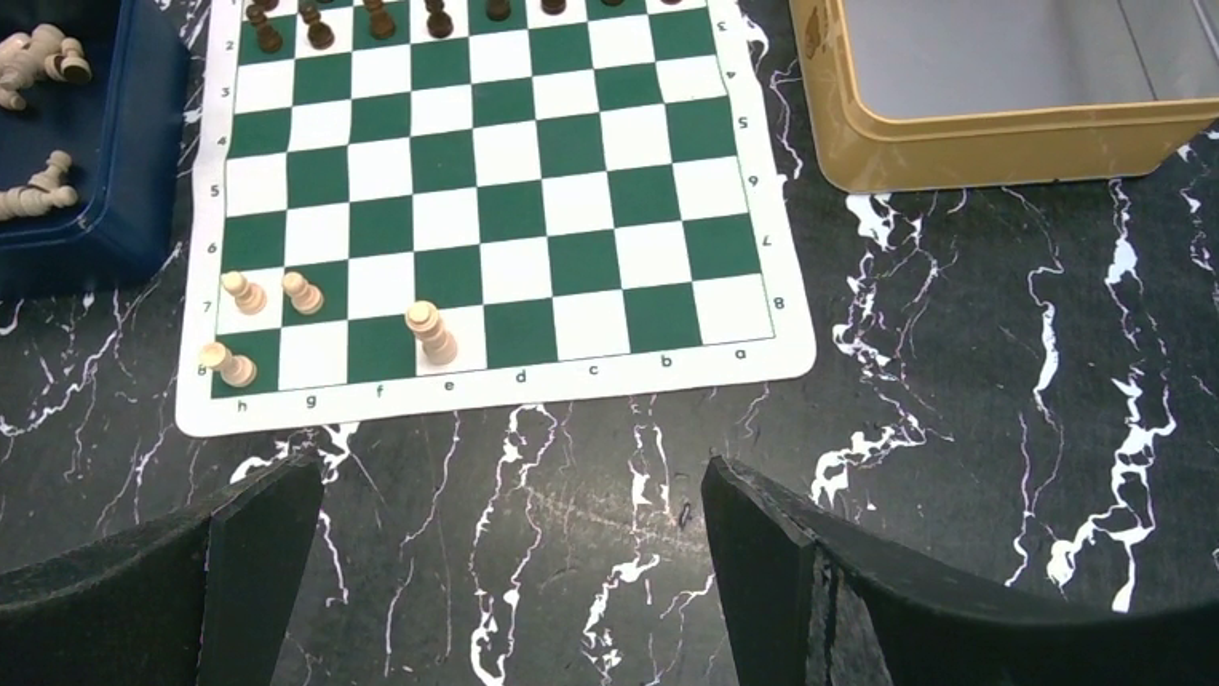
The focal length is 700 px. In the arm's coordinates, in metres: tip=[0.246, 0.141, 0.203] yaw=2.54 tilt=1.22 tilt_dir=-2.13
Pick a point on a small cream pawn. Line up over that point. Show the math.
Small cream pawn: at (238, 371)
Where the gripper would land: (565, 563)
Offset right in the picture ~ -0.167 m
Offset up in the picture ~ 0.098 m
Picture right, in the arm's axes = (cos(yaw), sin(yaw)) = (cos(2.54), sin(2.54)) = (-0.824, 0.566)
Picture up, in the arm's axes = (-sin(yaw), cos(yaw)) = (-0.566, -0.824)
Move = offset right * picture right + offset up * picture up = -0.167 * (-0.824, 0.566) + 0.098 * (-0.566, -0.824) = (0.082, -0.175) m
New position = tip + move = (0.246, 0.141) + (0.082, -0.175) = (0.328, -0.034) m
Distance to move = sqrt(0.082**2 + (-0.175)**2) = 0.193 m
Lined up already (within 0.02 m)? 0.193 >= 0.02, so no
